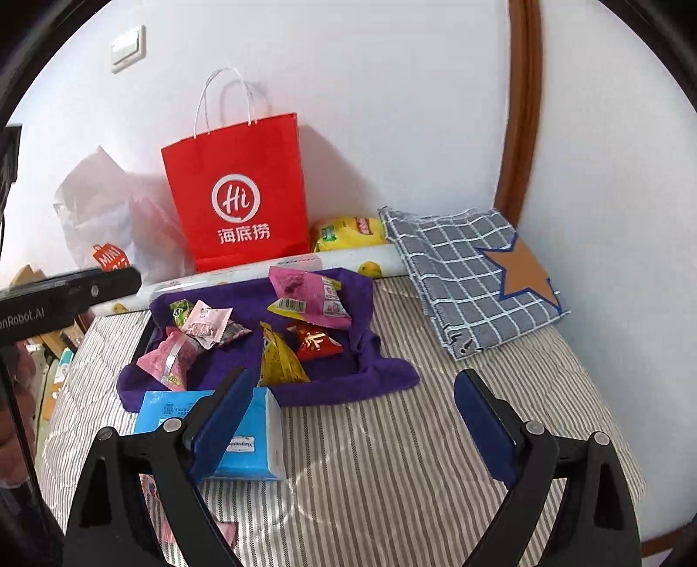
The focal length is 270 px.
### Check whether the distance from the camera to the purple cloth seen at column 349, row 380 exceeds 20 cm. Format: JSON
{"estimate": true}

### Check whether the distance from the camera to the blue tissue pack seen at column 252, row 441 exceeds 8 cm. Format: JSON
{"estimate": true}

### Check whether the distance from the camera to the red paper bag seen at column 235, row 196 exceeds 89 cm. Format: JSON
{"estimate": false}

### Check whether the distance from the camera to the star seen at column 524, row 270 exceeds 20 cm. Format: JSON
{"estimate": true}

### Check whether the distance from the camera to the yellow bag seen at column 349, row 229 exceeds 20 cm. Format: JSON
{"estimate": true}

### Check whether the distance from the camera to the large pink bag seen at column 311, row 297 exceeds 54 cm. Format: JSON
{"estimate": false}

